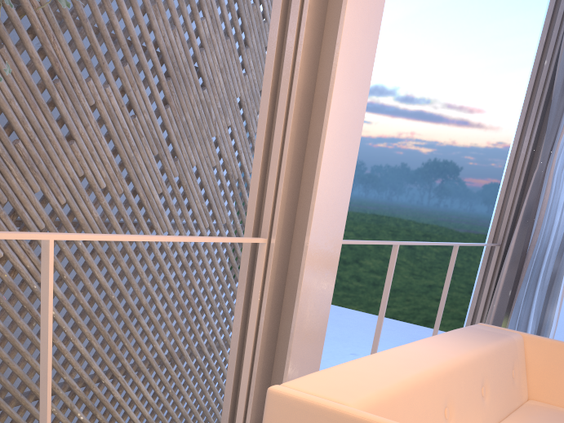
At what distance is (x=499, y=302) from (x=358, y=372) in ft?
6.79

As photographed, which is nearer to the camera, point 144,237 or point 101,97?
point 144,237

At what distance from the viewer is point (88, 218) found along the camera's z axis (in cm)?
318

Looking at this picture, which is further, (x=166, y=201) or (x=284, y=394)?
(x=166, y=201)

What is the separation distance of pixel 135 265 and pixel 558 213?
196 cm

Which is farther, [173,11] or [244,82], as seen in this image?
[244,82]

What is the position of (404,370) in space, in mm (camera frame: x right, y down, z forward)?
(195, 239, 1056)

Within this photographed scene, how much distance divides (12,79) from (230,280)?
2.03 metres

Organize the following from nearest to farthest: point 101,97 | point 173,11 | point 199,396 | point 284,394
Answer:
point 284,394, point 101,97, point 173,11, point 199,396

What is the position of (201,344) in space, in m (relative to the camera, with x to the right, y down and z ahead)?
(-0.50, 0.79, 4.21)

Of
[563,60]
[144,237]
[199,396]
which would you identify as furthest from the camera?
[199,396]

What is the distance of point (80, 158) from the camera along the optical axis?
3107 millimetres

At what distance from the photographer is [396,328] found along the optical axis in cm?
1165

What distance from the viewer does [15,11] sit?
2768mm

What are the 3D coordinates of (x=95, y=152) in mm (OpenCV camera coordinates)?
(-814, -238, 3186)

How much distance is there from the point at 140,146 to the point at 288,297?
83.8 inches

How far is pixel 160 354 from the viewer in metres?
3.80

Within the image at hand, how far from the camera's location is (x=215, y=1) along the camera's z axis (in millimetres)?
4082

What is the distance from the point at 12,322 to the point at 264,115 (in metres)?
1.89

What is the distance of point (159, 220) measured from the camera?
145 inches

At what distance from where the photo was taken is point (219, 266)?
14.1ft

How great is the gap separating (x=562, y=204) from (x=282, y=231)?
189cm

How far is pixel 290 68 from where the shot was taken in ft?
4.80
